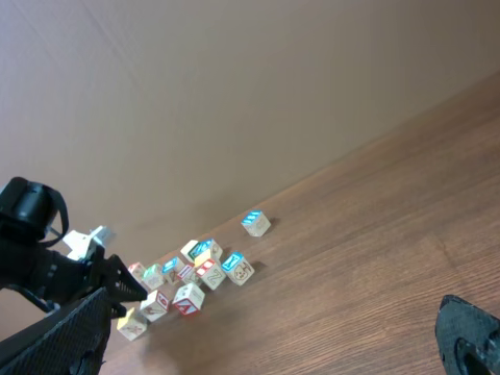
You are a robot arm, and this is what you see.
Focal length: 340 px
the cream cube seen at x=190, y=296 width estimate = 0.041 m
